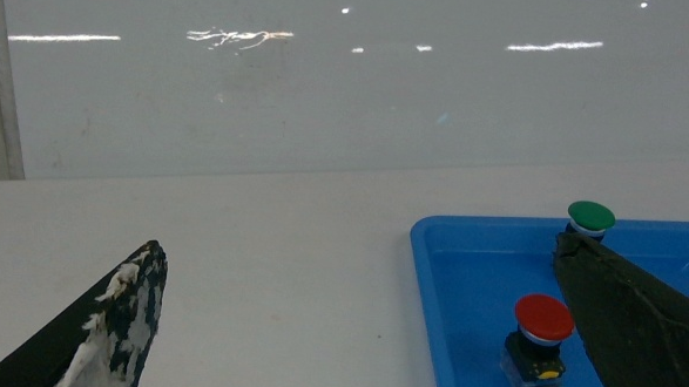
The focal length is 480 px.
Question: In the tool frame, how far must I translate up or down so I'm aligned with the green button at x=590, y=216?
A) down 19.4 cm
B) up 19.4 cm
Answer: A

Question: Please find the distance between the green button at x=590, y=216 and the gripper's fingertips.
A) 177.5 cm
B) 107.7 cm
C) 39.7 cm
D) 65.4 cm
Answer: C

